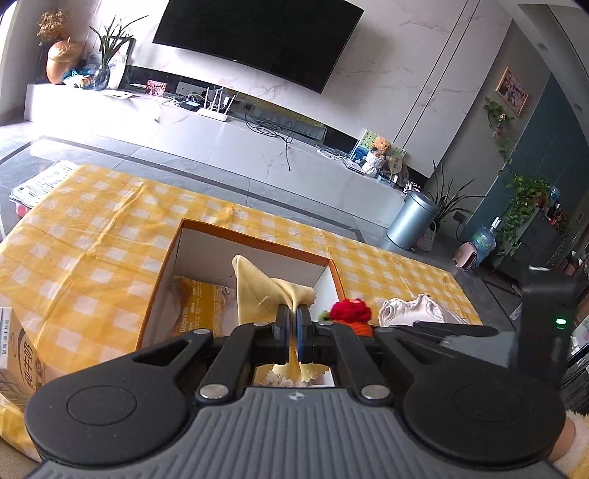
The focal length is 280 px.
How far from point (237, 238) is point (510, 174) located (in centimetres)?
288.4

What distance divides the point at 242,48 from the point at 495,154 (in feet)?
7.596

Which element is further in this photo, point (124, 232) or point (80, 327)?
point (124, 232)

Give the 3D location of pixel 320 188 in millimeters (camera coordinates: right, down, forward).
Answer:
(163, -379, 1793)

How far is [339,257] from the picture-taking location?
1.992 feet

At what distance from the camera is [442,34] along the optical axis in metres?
1.342

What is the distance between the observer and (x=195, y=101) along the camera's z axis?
60.30 inches

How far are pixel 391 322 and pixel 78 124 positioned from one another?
80.70 inches

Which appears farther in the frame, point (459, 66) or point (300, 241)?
point (459, 66)

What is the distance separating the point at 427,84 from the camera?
159.4cm

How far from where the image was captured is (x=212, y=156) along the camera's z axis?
158.5 centimetres

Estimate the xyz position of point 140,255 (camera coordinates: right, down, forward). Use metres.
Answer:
(-0.236, 0.014, 0.370)

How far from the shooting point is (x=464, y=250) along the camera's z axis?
7.009 ft

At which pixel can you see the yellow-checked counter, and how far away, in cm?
(92, 236), 35.0 cm

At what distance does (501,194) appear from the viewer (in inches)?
86.52

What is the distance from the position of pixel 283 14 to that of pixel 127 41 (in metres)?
1.024

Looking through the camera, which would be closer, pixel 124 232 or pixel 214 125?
pixel 124 232

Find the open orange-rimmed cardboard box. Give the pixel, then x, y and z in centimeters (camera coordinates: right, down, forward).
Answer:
[254, 241], at (-5.1, -0.5, 33.9)

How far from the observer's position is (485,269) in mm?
2527

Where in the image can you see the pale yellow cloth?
[265,291]
